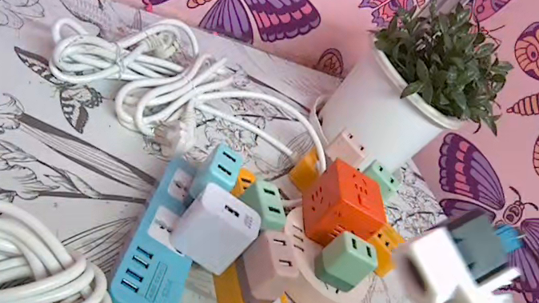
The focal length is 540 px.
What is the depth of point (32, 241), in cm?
34.1
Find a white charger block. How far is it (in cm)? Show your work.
Pixel: (217, 227)
Opposite edges: (193, 260), (239, 199)
Size in the image = sqrt((239 - 193)^2 + (260 - 199)^2) = 76 px
Physical size ≈ 5.8 cm
Distance from the camera = focal length * physical size / size in the image = 540 * 5.8 / 76 = 41.2 cm
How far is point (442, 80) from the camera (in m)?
0.613
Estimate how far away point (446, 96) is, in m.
0.620
